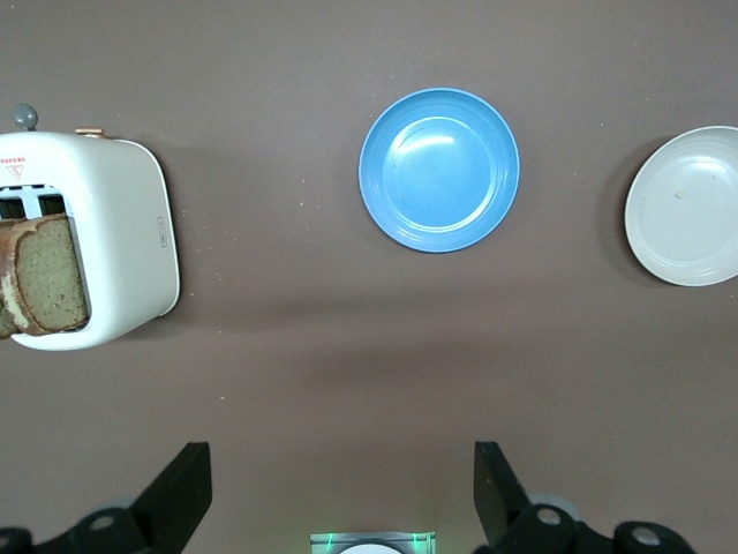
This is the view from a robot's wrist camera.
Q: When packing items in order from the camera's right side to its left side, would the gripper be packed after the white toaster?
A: no
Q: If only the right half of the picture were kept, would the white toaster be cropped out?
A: yes
